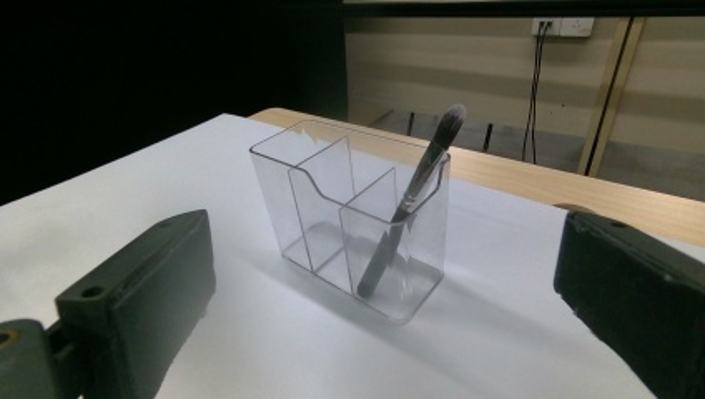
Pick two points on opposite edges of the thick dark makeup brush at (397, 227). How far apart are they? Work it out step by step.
True size ≈ 13.6 cm
Edge pixels: (363, 297), (459, 105)
Apparent size = √((459 - 363)² + (297 - 105)²) = 215 px
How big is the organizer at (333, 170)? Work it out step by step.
True size ≈ 13.2 cm
Edge pixels: (265, 199), (445, 242)
Apparent size = √((445 - 265)² + (242 - 199)²) = 185 px
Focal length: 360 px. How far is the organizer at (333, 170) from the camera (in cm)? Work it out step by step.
Distance from the camera = focal length × true size / apparent size = 360 × 13.2 / 185 = 25.7 cm
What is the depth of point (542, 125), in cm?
134.2
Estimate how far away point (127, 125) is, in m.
0.825
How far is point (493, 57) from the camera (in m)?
1.310
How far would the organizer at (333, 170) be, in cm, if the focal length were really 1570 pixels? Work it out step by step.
Distance from the camera = focal length × true size / apparent size = 1570 × 13.2 / 185 = 112.0 cm
